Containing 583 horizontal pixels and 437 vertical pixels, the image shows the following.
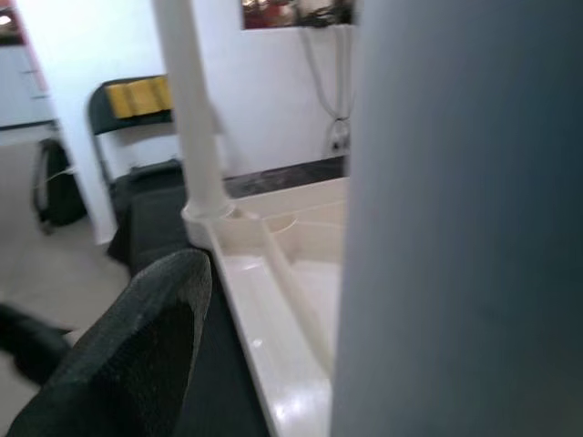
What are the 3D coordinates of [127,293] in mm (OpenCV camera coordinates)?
(-33, 16, 73)

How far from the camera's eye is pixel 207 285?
0.10 metres

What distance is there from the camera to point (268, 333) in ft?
0.84

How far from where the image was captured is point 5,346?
0.17m

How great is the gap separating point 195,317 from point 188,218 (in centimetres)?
29.5

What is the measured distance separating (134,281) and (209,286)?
0.078 ft

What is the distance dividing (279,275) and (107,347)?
23.9 cm

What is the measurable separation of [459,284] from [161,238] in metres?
0.38

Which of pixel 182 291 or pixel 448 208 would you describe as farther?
pixel 182 291

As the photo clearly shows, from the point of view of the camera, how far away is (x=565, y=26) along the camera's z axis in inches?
1.33

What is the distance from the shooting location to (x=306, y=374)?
0.23 metres

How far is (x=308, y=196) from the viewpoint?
40.5 cm

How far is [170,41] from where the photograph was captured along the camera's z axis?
0.32 metres

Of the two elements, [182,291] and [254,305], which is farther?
[254,305]

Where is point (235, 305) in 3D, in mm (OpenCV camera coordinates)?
(-41, 66, 265)

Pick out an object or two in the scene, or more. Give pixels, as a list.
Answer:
- dark chair [102, 113]

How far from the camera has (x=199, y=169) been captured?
368 millimetres
